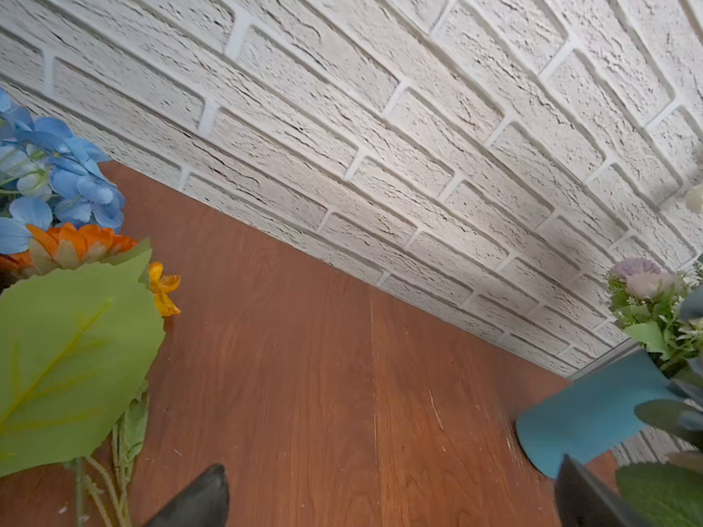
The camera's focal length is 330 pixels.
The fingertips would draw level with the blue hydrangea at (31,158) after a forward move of 18.4 centimetres.
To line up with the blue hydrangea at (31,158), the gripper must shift left.
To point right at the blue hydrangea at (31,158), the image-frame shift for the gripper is up.
